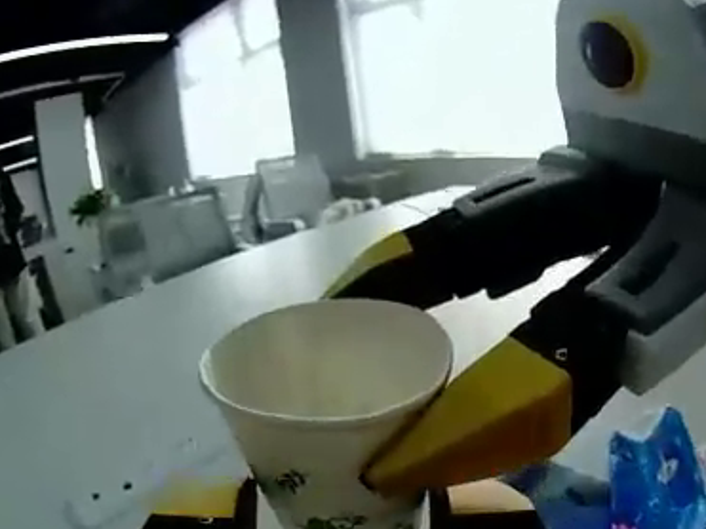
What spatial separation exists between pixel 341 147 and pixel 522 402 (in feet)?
9.45

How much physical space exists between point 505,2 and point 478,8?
0.562ft

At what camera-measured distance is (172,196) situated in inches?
73.22

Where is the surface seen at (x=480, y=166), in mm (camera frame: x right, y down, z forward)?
(744, -583, 2242)

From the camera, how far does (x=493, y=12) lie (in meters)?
1.91

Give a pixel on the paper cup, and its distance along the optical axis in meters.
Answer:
[328, 450], 0.081 meters

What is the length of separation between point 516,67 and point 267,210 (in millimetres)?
1608

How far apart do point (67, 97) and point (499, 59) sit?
17.096 feet

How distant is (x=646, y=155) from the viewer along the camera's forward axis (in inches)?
4.01

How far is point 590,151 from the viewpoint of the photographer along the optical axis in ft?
0.42

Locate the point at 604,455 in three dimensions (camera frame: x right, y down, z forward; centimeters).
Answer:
(20.3, 14.4, 24.8)

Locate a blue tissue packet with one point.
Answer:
[674,507]

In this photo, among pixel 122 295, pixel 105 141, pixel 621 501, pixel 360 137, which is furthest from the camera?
pixel 105 141

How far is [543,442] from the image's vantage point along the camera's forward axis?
0.08m

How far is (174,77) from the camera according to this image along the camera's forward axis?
387.7 cm

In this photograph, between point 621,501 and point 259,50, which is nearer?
point 621,501

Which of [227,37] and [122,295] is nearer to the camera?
[122,295]

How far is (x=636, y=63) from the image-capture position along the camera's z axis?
0.09m

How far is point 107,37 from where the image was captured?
285.9 cm
